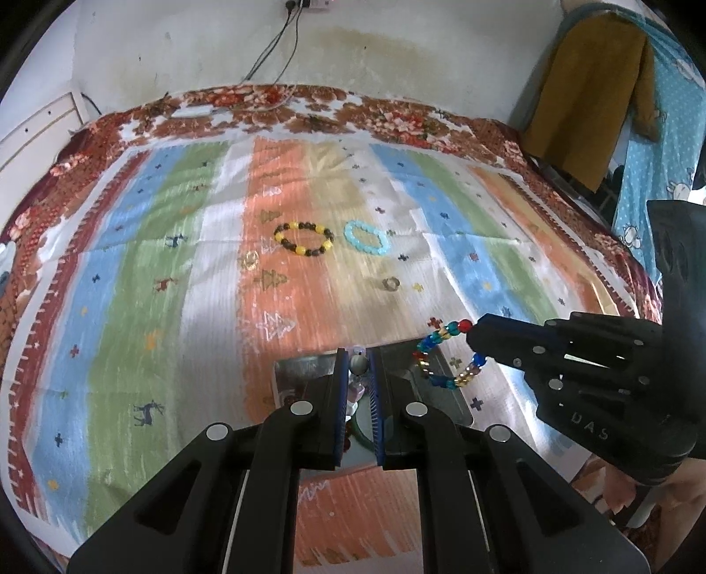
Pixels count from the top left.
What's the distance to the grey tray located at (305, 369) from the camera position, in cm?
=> 19.1 cm.
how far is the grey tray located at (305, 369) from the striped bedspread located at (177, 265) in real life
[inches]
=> 9.6 in.
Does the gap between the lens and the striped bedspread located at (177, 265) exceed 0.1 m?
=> Yep.
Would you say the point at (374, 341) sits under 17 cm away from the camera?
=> Nope.
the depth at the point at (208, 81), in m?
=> 0.659 m.
